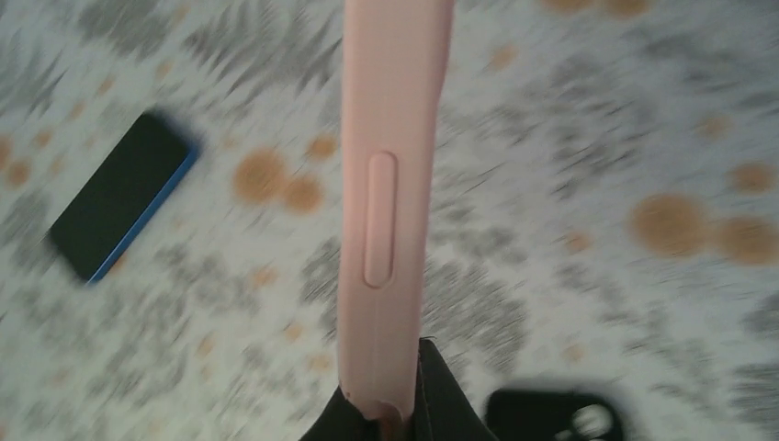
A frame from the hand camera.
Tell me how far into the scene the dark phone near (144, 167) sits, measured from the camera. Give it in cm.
About 32.3 cm.
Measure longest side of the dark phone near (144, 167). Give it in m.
About 0.142 m.
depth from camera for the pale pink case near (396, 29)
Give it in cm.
About 5.2 cm.
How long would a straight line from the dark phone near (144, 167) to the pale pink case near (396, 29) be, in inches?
About 13.4 in.
